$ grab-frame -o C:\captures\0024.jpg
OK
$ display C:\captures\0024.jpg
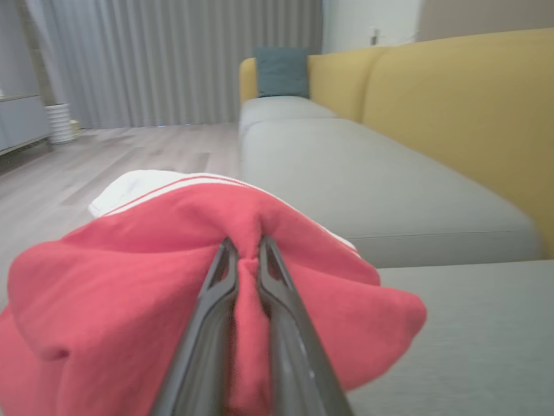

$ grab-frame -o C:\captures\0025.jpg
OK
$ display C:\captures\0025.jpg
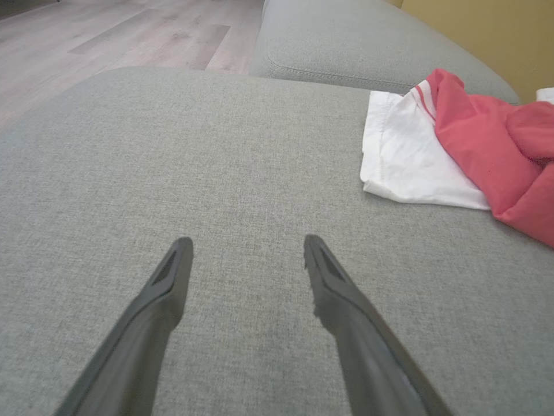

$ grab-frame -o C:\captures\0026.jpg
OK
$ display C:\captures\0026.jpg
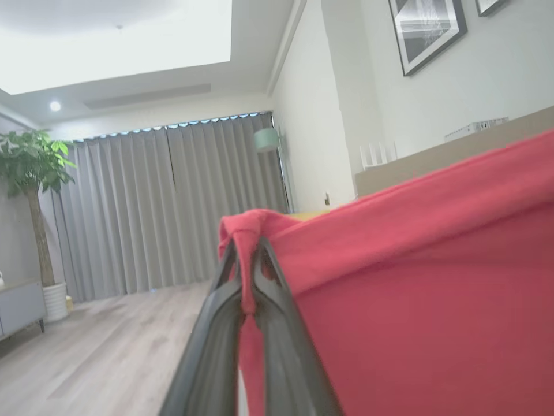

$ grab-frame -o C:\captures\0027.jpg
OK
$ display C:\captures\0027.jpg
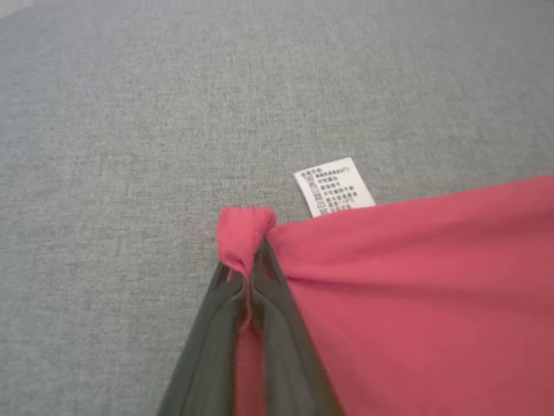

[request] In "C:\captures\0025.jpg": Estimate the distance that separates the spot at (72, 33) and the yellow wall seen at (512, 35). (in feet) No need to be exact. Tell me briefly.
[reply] Roughly 7 ft.
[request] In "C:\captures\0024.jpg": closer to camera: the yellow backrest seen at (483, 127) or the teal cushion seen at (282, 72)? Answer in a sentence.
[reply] The yellow backrest is closest.
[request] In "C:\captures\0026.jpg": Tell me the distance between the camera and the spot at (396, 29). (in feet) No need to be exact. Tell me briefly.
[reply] Somewhere near 5 ft.
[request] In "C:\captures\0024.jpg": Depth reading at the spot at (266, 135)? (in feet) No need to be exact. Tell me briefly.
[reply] Maybe 4 ft.
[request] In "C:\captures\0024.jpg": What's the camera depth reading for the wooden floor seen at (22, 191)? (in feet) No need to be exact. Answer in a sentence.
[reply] The wooden floor seen at (22, 191) sits about 5 ft away.
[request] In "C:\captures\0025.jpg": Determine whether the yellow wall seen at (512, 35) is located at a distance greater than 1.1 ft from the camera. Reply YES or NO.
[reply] YES
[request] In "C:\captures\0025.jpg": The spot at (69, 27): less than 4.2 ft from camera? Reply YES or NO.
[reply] NO
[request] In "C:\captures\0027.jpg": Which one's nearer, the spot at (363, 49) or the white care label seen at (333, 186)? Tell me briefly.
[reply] The white care label seen at (333, 186), it seems.
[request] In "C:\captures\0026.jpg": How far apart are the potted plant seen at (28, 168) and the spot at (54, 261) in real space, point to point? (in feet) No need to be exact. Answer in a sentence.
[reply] It comes to 4 ft.
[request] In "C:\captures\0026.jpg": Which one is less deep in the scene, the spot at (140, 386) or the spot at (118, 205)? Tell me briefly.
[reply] the spot at (140, 386)
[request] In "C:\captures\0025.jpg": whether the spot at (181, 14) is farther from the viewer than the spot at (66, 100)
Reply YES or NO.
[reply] YES
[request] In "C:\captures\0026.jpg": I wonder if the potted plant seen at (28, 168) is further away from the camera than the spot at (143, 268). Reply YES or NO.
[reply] NO
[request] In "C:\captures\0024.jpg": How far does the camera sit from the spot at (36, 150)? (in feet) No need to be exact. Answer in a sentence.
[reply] I'd estimate 8 ft.
